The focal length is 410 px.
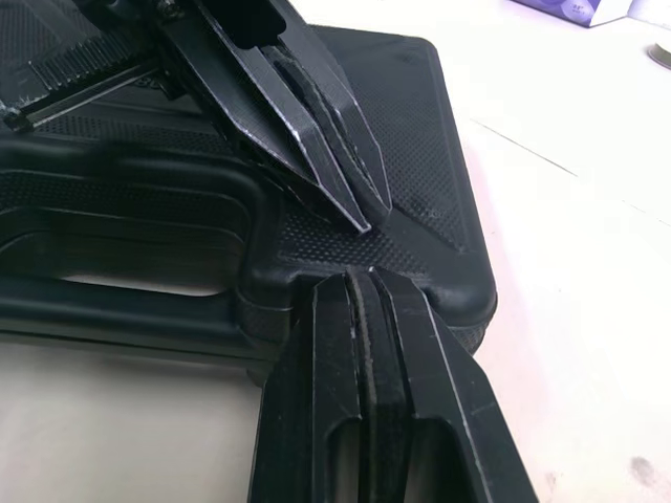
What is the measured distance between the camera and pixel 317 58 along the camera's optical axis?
0.105m

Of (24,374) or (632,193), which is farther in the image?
(632,193)

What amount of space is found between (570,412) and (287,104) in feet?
0.437

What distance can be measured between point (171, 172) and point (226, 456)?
0.082 metres

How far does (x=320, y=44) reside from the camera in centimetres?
10.7

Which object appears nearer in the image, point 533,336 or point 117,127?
point 117,127

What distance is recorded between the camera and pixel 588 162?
0.252m

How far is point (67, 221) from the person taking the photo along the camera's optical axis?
0.128 metres

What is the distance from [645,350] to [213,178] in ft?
0.559

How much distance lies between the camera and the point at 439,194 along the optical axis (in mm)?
120

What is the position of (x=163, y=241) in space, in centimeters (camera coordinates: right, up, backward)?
(-5.4, 0.4, -13.2)

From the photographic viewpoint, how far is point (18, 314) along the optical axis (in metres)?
0.105

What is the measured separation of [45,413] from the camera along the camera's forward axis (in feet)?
0.401

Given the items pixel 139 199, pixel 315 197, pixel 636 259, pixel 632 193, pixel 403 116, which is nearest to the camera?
pixel 315 197

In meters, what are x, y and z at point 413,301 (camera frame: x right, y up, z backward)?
(0.014, -0.009, -0.074)

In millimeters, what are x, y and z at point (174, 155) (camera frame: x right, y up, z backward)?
(-45, 28, -117)

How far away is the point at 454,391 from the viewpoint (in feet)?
0.193

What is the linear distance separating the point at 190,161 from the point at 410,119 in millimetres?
80

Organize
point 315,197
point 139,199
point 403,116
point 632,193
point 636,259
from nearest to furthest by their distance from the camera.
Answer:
point 315,197 < point 139,199 < point 403,116 < point 636,259 < point 632,193

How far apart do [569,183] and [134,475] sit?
247 millimetres

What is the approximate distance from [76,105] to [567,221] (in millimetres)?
214

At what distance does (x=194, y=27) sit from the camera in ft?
0.311

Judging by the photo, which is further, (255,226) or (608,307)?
(608,307)
